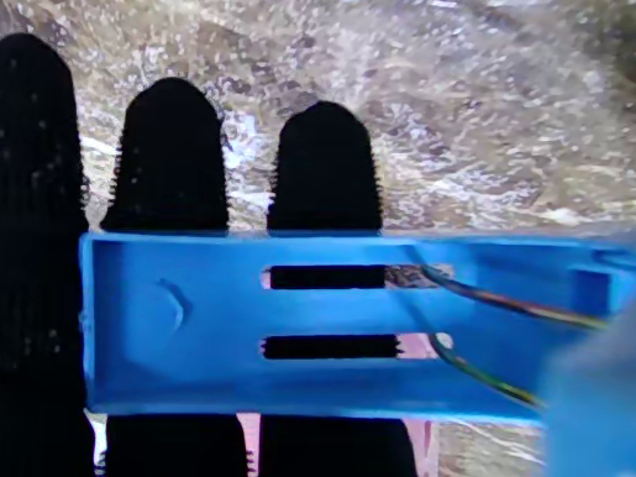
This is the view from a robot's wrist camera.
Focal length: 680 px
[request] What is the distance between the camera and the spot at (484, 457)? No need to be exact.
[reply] About 44 centimetres.
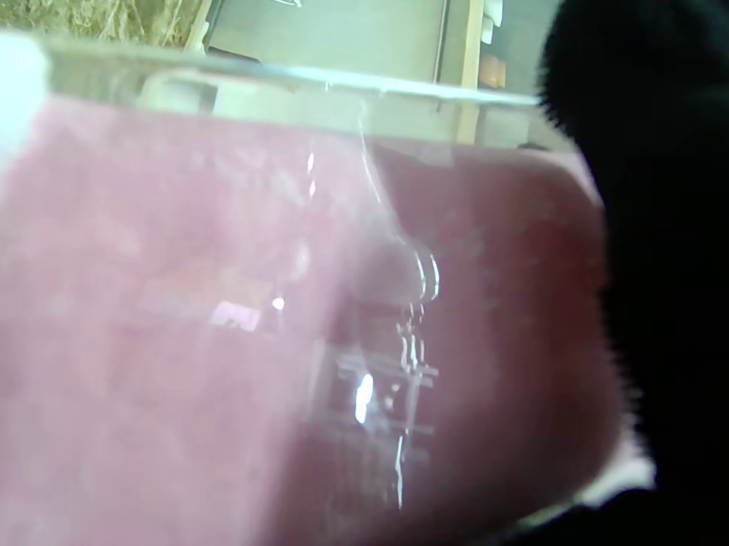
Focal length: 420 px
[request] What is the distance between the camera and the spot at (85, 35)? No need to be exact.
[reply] About 31 centimetres.
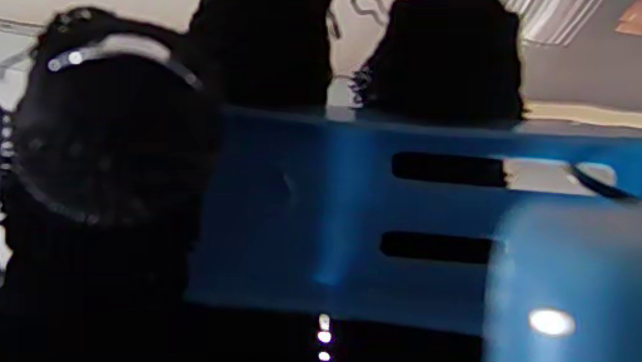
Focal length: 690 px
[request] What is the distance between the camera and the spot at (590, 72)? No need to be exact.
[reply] About 91 centimetres.
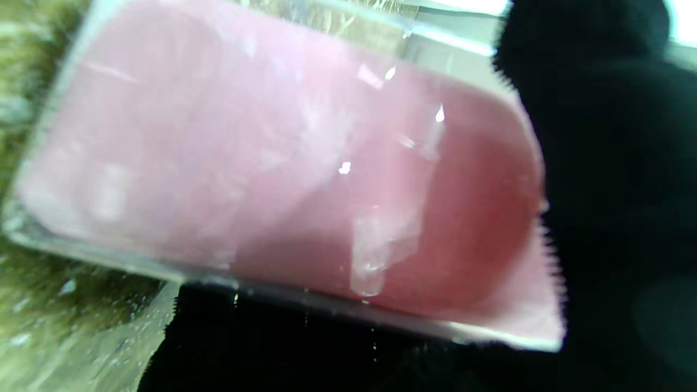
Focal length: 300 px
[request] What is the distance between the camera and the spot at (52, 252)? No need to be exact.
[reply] About 7 centimetres.
